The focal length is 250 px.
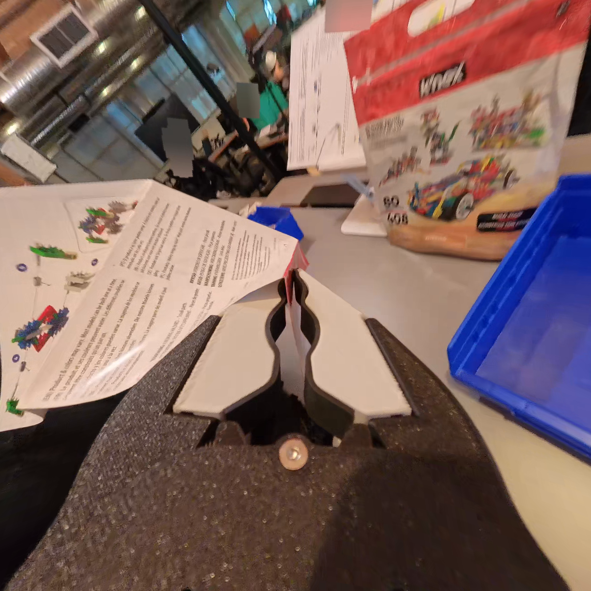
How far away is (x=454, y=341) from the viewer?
0.285 metres

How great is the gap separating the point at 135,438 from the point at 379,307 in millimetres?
472

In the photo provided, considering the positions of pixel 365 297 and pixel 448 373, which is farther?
pixel 365 297

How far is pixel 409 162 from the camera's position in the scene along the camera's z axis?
401 mm

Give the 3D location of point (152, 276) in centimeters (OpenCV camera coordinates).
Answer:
(-8.1, -1.1, 14.1)

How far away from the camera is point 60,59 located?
319.8 cm

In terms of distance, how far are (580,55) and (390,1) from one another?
0.984 ft

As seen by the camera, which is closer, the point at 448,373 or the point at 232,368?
the point at 232,368

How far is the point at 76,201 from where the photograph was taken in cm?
13.8

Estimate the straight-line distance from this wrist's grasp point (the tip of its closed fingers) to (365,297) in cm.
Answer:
39.1

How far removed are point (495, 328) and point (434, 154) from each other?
26.5cm

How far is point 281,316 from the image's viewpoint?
0.104 meters

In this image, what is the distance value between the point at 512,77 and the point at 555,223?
0.202 meters

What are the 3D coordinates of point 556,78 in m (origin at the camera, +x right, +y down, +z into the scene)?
(0.284, -0.236, 0.269)

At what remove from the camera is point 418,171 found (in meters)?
0.397

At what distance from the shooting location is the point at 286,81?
445.2 cm

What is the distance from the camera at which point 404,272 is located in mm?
495

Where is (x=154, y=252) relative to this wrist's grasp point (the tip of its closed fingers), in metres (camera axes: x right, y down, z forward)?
(-0.082, -0.010, -0.010)

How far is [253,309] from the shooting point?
0.325ft

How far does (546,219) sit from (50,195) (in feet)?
1.664

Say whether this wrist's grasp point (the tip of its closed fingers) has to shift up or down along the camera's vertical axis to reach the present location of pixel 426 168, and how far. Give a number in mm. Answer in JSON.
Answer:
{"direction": "up", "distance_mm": 184}

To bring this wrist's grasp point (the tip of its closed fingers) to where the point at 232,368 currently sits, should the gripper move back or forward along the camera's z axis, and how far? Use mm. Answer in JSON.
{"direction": "back", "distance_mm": 78}

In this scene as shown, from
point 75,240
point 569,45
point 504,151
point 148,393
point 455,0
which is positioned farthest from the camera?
point 504,151

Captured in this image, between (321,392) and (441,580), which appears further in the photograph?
(321,392)

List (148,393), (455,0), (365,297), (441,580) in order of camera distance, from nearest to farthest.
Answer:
(441,580), (148,393), (455,0), (365,297)

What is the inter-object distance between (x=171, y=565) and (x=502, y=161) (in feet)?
1.556

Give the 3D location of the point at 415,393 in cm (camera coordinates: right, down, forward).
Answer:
(3.3, 2.7, 6.8)
